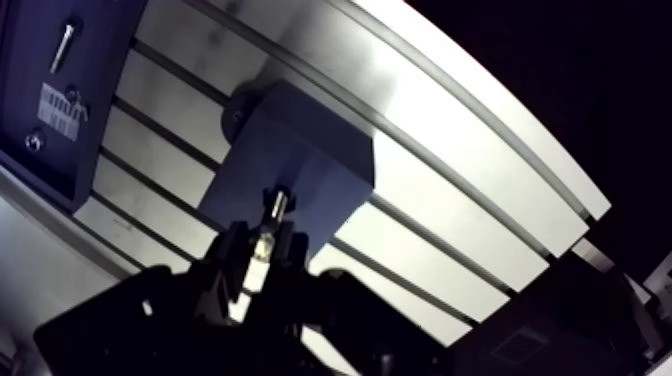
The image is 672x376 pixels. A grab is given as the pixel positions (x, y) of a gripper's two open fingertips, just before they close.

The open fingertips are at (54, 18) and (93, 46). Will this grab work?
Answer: Yes

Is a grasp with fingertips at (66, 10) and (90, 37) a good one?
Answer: Yes

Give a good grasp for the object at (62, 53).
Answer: [[54, 35], [77, 58]]

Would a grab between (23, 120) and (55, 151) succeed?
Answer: Yes

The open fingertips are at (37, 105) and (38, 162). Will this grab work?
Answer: No

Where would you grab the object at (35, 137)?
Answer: [[27, 127], [48, 151]]

